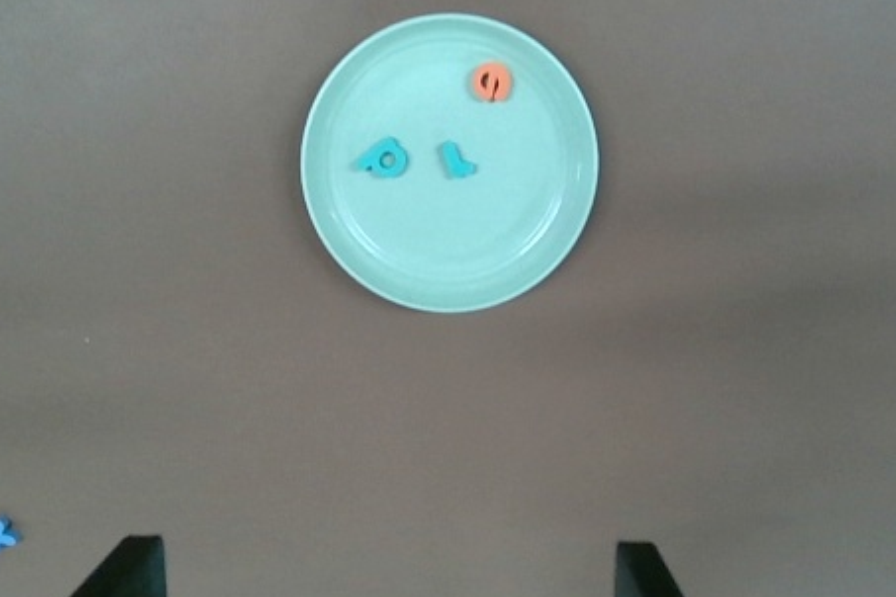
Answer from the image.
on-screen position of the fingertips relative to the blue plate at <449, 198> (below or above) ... below
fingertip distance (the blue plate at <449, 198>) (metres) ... 0.390
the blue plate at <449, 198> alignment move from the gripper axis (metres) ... right 0.016, up 0.073
